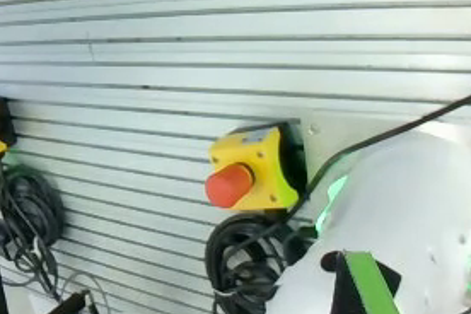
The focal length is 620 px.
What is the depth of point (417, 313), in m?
0.410
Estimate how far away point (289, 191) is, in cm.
61.8
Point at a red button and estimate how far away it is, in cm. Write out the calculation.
Location: (231, 181)
Edge pixels: (209, 201), (248, 167)
Apparent size = √((248 - 209)² + (201 - 167)²) = 52 px
Physical size ≈ 5.1 cm
Depth = focal length × physical size / apparent size = 620 × 5.1 / 52 = 60.8 cm
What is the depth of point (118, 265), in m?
0.935
